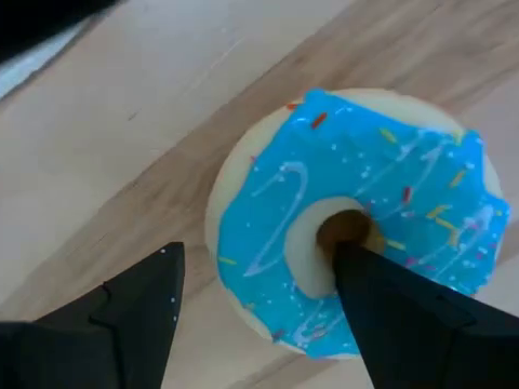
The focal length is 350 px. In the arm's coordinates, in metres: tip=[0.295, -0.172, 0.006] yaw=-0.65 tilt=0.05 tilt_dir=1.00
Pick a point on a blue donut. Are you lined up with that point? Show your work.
Blue donut: at (357, 220)
Spot straight below the gripper: (263, 259)
Offset right in the image ≈ 0.026 m
Offset up in the image ≈ 0.016 m
Image right, in the arm's axes = (cos(yaw), sin(yaw)) = (cos(-0.65), sin(-0.65)) = (0.796, -0.605)
Image up, in the arm's axes = (-sin(yaw), cos(yaw)) = (0.605, 0.796)
Move = offset right · image right + offset up · image up = 0.026 · (0.796, -0.605) + 0.016 · (0.605, 0.796) = (0.030, -0.003) m
Target = tip + move = (0.295, -0.172) + (0.030, -0.003) = (0.325, -0.175) m
Length of the move = √(0.030² + (-0.003)²) = 0.030 m
Lined up (within 0.02 m)? 0.030 ≥ 0.02, so no
